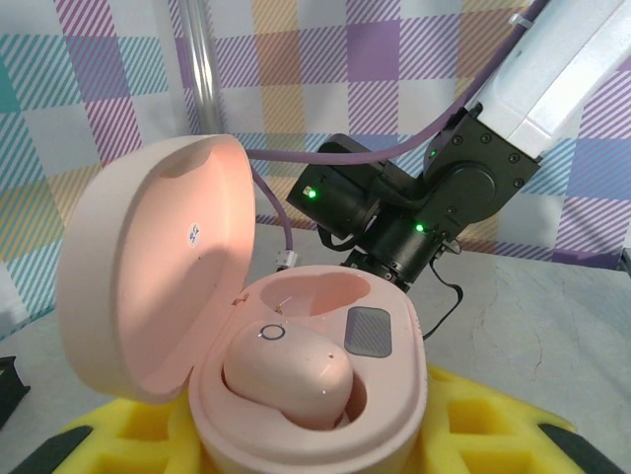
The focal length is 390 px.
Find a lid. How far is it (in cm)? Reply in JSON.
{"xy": [159, 241], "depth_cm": 6.8}
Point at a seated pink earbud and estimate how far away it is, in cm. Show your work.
Pixel: (286, 367)
Endpoints: (231, 340), (348, 399)
Size in pixels = sqrt((348 - 231)^2 + (399 - 340)^2) = 131 px
Real size ≈ 2.0 cm
Distance = focal length * real size / size in pixels = 390 * 2.0 / 131 = 6.0 cm
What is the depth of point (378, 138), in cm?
68.4
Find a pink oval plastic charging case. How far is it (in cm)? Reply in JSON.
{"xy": [154, 301], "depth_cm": 6.5}
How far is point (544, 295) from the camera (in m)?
0.488
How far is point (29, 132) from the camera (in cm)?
50.2
